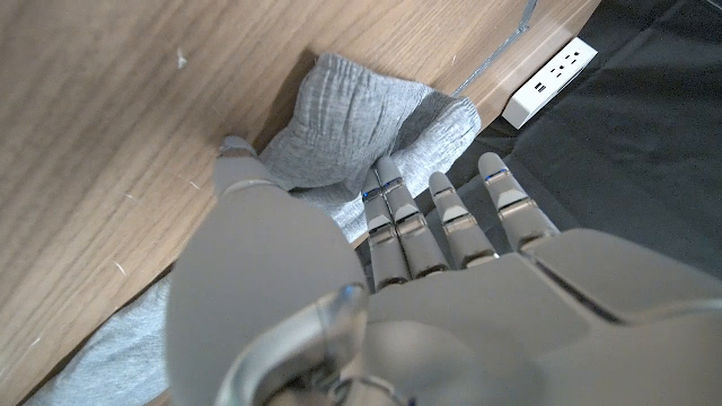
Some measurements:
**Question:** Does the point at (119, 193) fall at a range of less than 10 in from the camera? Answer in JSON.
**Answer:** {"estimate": true}

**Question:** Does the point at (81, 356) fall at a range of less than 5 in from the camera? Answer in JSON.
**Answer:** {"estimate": false}

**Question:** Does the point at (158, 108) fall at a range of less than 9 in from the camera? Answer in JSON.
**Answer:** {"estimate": true}

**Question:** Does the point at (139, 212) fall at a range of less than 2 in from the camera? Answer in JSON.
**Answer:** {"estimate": false}

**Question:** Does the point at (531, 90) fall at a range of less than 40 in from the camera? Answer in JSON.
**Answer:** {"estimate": true}

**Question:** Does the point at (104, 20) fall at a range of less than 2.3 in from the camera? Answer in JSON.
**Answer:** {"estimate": false}

